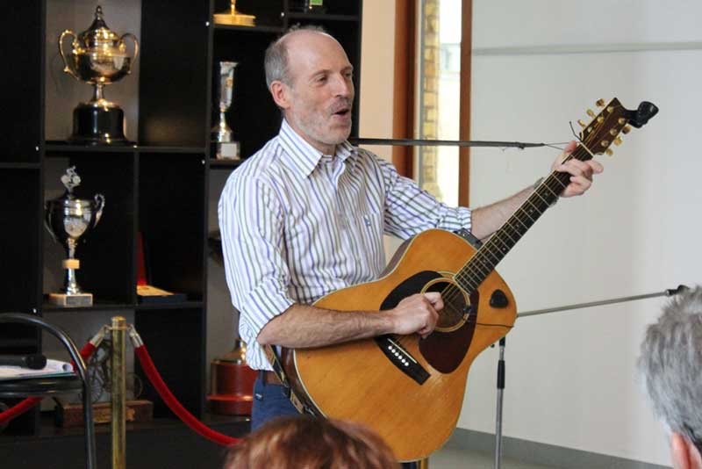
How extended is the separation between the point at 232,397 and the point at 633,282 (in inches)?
75.3

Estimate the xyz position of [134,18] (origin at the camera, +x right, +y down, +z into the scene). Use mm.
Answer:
(-824, -821, 7358)

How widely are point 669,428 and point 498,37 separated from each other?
6780 mm

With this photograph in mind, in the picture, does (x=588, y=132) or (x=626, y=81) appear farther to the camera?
(x=626, y=81)

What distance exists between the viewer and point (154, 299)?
6.90 meters

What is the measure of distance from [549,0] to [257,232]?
180 inches

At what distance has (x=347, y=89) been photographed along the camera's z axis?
4496 mm

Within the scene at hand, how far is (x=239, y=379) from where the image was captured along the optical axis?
23.8 ft

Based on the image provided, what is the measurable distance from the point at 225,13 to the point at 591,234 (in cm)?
204

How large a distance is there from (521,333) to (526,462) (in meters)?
0.58

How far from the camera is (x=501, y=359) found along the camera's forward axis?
5800 mm

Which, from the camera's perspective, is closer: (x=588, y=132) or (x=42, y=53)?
(x=588, y=132)

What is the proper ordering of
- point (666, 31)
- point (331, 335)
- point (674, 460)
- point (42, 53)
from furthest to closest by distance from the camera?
point (666, 31) > point (42, 53) > point (331, 335) > point (674, 460)

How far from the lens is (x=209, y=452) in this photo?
694cm

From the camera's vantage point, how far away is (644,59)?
8.04 m

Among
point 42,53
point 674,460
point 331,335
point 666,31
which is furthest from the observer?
point 666,31

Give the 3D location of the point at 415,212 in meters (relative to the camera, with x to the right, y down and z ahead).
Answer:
(0.16, -0.06, 4.82)

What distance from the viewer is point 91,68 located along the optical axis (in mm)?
6839

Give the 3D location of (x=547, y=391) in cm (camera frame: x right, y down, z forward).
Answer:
(87, 69, 855)

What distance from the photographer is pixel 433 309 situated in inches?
173

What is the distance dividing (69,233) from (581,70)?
2.66 metres

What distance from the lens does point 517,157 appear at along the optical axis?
8.71 meters

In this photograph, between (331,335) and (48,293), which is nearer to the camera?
(331,335)
